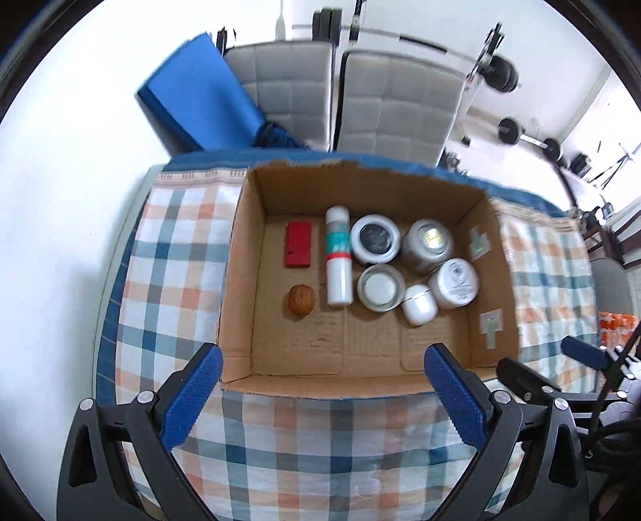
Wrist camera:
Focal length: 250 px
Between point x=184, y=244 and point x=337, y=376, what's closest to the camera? point x=337, y=376
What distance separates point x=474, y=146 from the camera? 1519mm
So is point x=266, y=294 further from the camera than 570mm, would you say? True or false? false
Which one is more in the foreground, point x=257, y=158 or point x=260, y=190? point x=260, y=190
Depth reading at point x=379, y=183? 308mm
